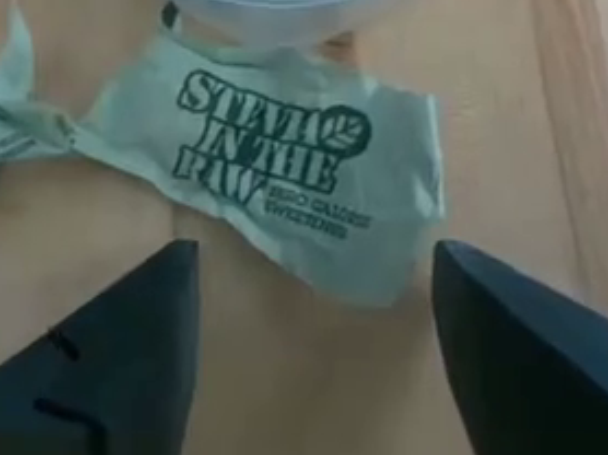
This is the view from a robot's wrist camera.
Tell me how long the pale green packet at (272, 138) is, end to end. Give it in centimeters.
Roughly 5.5 cm.
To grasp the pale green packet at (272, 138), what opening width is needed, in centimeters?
I'd say 3.0 cm.
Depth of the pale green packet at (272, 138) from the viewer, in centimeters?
Around 11.1 cm.
